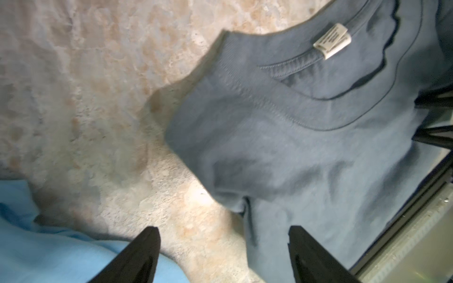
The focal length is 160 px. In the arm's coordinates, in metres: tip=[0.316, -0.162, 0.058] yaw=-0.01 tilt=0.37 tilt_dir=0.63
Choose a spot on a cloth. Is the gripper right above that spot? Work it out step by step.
Cloth: pixel (48, 255)
Spot straight below the gripper: (209, 192)
Error right in the image ~ -0.103 m
Error up in the image ~ -0.012 m
Image right, in the arm's axes = (cos(yaw), sin(yaw)) = (cos(-0.01), sin(-0.01)) = (1.000, -0.010)
Image up, in the arm's axes = (-sin(yaw), cos(yaw)) = (0.010, 1.000)
Move = error right * image right + error up * image up = -0.103 * (1.000, -0.010) + (-0.012) * (0.010, 1.000) = (-0.103, -0.011) m
Target = tip + move = (0.316, -0.162) + (-0.103, -0.011) = (0.213, -0.173) m
Distance to move = sqrt((-0.103)**2 + (-0.011)**2) = 0.104 m
Lined up (within 0.02 m)? 0.104 >= 0.02, so no
